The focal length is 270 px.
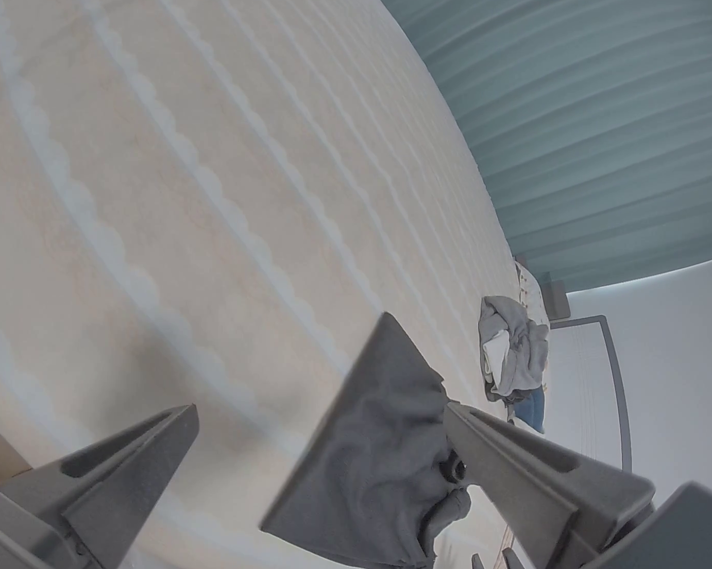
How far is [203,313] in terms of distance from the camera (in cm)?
13.7

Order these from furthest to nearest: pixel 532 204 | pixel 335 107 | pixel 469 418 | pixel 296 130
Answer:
1. pixel 532 204
2. pixel 335 107
3. pixel 296 130
4. pixel 469 418

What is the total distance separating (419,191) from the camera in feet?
1.42

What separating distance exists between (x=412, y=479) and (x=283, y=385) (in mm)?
191

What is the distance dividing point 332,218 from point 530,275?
1421 millimetres

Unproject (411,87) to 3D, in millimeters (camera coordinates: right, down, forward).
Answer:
(165, -525, 620)

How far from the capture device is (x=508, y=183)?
4.596ft

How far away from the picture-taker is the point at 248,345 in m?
0.16

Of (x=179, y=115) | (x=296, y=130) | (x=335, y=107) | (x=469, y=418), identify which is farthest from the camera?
(x=335, y=107)

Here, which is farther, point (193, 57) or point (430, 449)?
point (430, 449)

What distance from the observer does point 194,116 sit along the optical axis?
149 millimetres

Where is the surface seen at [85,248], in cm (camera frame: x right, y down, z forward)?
(-13.1, -1.7, 9.0)

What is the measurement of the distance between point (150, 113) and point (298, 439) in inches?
9.69

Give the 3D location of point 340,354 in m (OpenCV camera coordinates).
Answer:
(-0.013, 0.058, 0.219)

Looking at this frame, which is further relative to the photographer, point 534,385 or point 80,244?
point 534,385

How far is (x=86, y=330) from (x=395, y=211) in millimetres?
334

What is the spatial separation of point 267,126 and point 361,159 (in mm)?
135

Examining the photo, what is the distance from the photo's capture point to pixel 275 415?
0.16m

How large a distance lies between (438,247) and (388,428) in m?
0.31

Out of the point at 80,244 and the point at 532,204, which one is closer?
the point at 80,244

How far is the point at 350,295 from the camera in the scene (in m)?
0.24

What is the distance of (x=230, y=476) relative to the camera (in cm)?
12.7

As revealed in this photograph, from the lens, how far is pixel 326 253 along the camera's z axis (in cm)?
22.8
